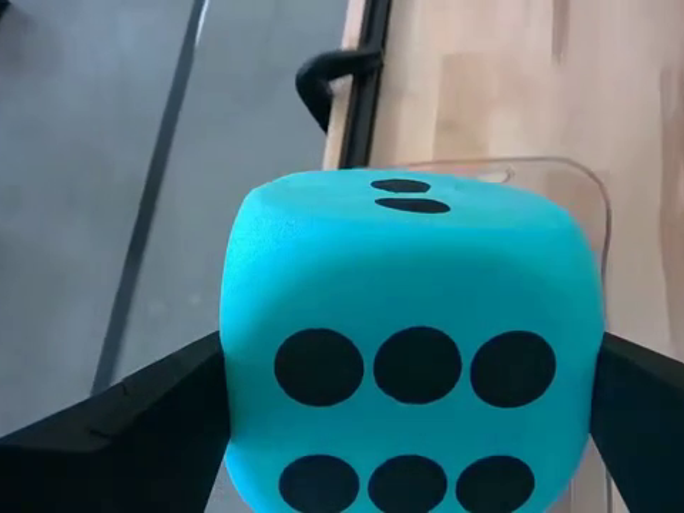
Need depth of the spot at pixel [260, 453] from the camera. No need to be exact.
9 cm

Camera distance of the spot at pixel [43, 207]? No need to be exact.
189 cm

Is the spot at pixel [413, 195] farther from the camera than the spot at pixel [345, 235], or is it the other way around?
The spot at pixel [413, 195]

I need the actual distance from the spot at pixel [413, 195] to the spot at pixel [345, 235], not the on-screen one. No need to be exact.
3 cm

